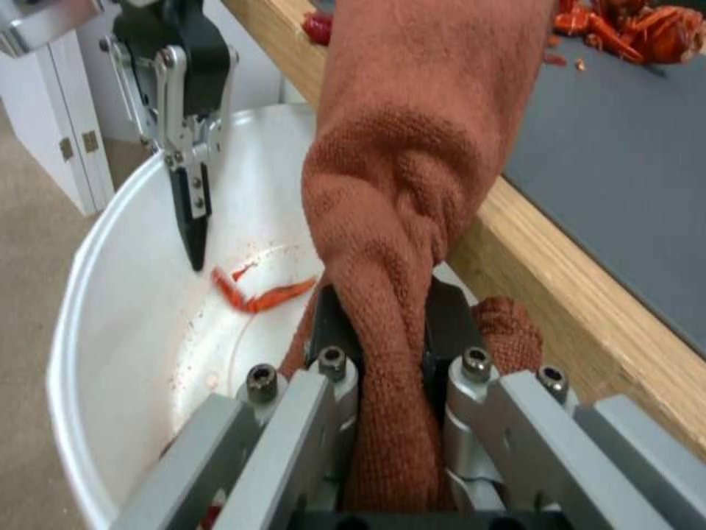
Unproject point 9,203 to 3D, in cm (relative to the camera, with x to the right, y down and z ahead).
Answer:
(-108.6, -15.0, 112.9)

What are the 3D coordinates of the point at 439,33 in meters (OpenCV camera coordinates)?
(0.028, -0.057, 0.117)

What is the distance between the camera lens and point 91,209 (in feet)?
3.862

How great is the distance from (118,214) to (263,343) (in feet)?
0.397

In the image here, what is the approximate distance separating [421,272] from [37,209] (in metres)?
1.449

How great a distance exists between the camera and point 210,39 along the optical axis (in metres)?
0.208

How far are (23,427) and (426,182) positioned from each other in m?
1.002

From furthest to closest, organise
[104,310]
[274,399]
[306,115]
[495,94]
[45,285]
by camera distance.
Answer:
[45,285]
[306,115]
[104,310]
[495,94]
[274,399]

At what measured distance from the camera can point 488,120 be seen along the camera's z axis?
0.123 meters

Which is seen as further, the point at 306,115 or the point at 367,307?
the point at 306,115

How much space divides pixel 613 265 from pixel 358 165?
0.368 ft

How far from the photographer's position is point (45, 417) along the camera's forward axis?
2.485 ft

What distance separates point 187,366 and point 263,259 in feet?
0.289

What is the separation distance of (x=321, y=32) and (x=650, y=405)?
185mm

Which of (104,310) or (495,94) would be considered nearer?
(495,94)

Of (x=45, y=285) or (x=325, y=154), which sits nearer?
(x=325, y=154)

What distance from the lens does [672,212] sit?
18.0cm

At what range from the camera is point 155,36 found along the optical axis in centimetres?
20.5

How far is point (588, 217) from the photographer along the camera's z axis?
0.534 feet

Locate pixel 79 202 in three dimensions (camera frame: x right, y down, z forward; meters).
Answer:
(-0.880, -0.155, 1.144)

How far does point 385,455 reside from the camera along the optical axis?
0.285ft

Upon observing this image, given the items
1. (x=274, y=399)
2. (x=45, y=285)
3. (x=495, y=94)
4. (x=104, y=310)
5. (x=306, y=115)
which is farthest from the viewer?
(x=45, y=285)

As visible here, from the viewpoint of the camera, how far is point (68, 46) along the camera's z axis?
0.972 metres
